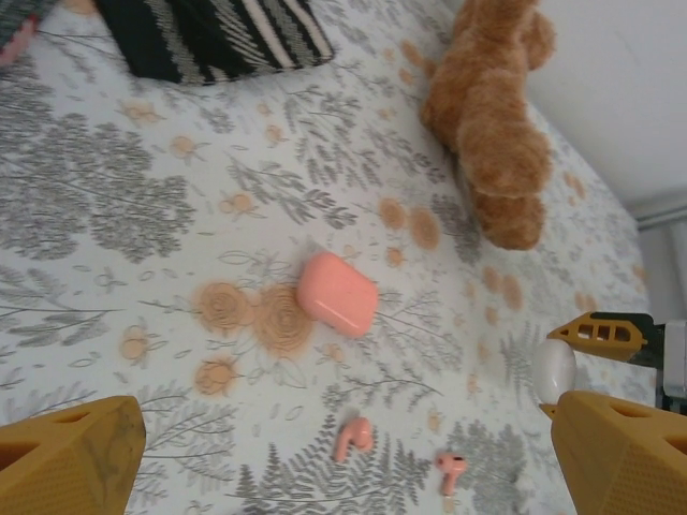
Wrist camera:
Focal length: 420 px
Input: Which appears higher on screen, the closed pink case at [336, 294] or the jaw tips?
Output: the closed pink case at [336, 294]
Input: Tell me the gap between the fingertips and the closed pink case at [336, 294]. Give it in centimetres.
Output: 18.1 centimetres
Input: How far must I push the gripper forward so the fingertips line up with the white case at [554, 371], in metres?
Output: 0.170 metres
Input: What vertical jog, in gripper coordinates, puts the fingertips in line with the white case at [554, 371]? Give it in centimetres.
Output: down: 13.2 centimetres
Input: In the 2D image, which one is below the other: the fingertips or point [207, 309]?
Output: the fingertips
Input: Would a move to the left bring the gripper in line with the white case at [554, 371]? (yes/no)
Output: no
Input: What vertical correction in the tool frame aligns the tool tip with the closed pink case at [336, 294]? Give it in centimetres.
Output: down: 6.7 centimetres
